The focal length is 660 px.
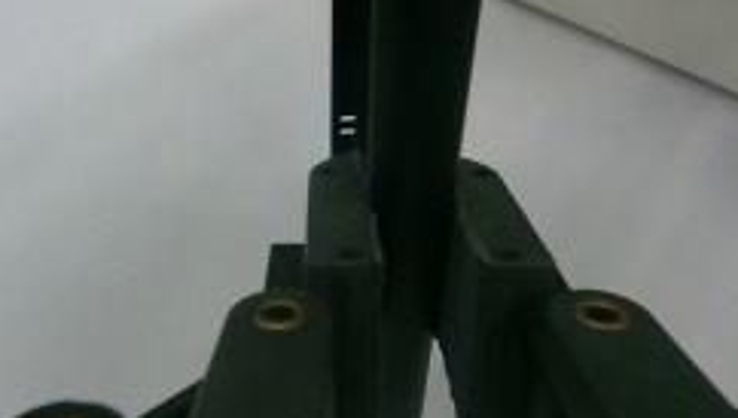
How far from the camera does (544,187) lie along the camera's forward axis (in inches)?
9.28

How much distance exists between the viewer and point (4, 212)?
0.208 meters

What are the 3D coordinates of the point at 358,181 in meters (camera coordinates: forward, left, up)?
(0.104, 0.002, 0.004)

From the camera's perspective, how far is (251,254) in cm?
20.8

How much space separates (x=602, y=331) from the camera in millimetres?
71

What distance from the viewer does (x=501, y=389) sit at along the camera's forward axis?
0.270ft

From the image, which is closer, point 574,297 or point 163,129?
point 574,297

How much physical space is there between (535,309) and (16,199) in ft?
0.624

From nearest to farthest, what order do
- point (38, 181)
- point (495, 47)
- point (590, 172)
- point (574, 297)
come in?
point (574, 297), point (38, 181), point (590, 172), point (495, 47)

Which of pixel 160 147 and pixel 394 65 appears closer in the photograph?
pixel 394 65

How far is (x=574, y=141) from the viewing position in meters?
0.251

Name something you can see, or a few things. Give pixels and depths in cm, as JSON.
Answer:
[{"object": "case", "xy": [416, 28], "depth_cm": 7.5}]

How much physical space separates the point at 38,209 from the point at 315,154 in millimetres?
94

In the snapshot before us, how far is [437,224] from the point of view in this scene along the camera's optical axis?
0.296ft

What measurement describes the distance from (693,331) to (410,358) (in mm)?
143

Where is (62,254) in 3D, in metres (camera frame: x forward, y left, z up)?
(0.201, 0.094, -0.014)

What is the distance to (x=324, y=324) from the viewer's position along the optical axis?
72 mm

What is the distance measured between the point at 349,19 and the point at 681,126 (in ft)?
0.616
